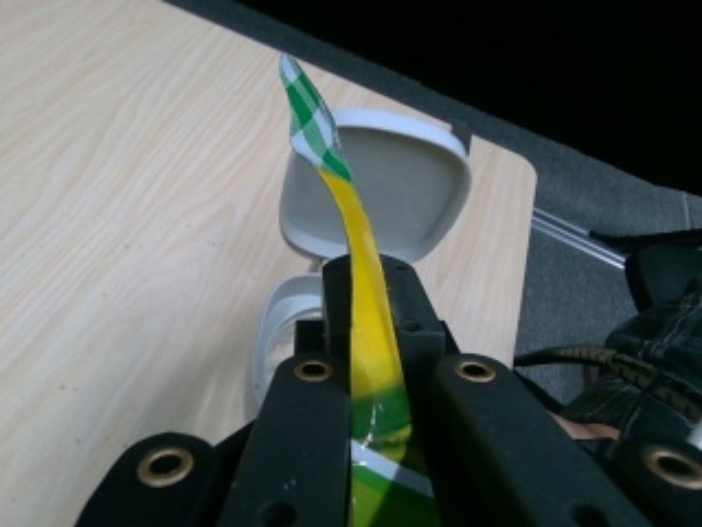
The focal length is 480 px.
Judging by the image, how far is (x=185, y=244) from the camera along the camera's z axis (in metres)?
0.333

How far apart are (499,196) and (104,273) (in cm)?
34.3

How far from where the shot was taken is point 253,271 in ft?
1.102

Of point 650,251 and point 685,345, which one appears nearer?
point 685,345

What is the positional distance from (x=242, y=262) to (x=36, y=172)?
16.7 centimetres

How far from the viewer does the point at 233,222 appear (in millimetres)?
355

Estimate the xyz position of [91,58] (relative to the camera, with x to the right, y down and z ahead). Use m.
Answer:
(-0.236, -0.186, 0.416)

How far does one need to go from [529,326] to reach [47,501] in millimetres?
1174

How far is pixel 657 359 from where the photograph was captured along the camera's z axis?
26.7 cm

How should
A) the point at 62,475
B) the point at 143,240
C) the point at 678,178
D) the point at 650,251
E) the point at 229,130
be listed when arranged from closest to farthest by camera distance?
the point at 62,475 → the point at 143,240 → the point at 229,130 → the point at 650,251 → the point at 678,178

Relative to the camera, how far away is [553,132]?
1.247 metres

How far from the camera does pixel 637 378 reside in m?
0.250

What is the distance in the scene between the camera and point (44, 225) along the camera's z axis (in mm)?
312

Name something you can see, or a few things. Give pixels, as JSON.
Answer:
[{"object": "open container", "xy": [281, 330]}, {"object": "yellow snack bag", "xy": [363, 319]}]

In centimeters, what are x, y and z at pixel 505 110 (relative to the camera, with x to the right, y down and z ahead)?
(38.5, -38.2, 121.4)

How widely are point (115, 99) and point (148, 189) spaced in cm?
10.6

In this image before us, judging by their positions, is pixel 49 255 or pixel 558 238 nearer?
pixel 49 255

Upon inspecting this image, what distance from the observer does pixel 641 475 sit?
0.188ft
